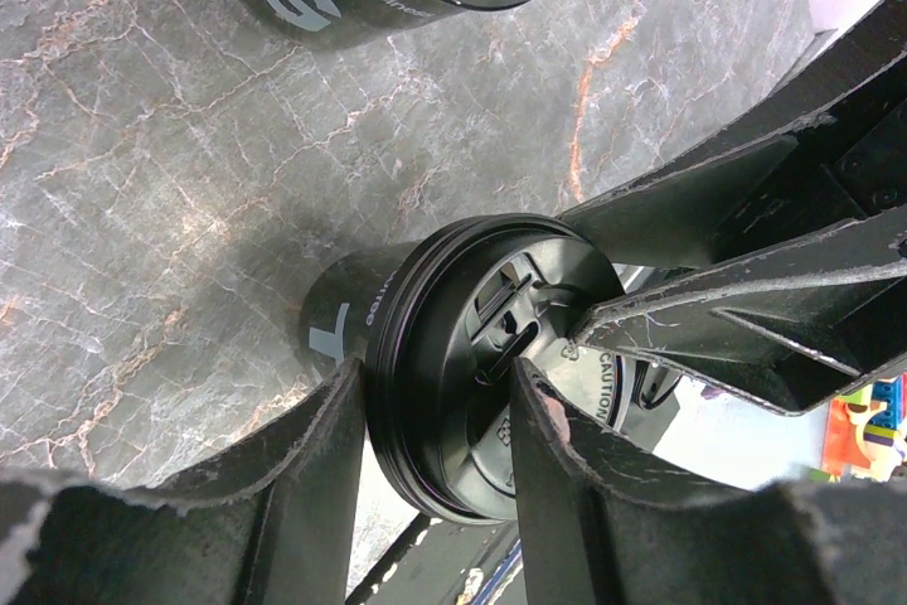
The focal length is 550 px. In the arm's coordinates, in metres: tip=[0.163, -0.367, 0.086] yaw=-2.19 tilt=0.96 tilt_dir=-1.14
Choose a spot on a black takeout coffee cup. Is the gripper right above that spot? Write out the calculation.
Black takeout coffee cup: at (333, 323)
Going straight down, the gripper lands at: (434, 372)
Gap right in the picture ~ -0.006 m
Gap up in the picture ~ 0.008 m
Picture right, in the arm's axes = (cos(yaw), sin(yaw)) = (cos(-2.19), sin(-2.19)) = (-0.580, -0.814)
Picture up, in the arm's axes = (-sin(yaw), cos(yaw)) = (0.814, -0.580)
Move = gap right * picture right + gap up * picture up = -0.006 * (-0.580, -0.814) + 0.008 * (0.814, -0.580) = (0.010, 0.000) m
New position = tip + move = (0.163, -0.367) + (0.010, 0.000) = (0.173, -0.367) m
Length of the move = sqrt(0.010**2 + 0.000**2) = 0.010 m
Lined up (within 0.02 m)? 0.010 < 0.02, so yes
